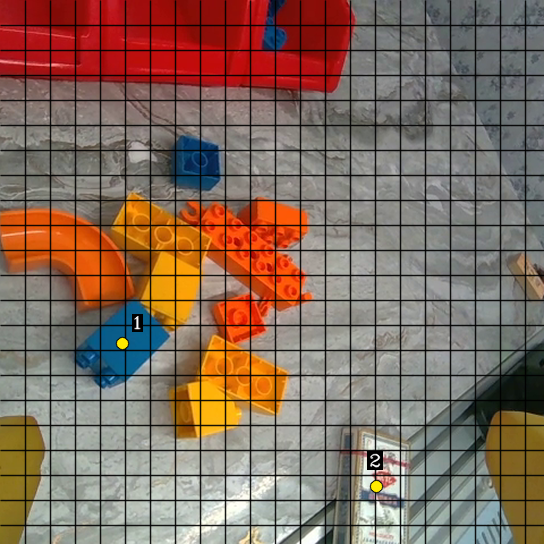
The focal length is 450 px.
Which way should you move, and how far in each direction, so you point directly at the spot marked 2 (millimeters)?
right 87 and down 214
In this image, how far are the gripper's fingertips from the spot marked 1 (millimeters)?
174
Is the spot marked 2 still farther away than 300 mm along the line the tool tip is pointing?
No
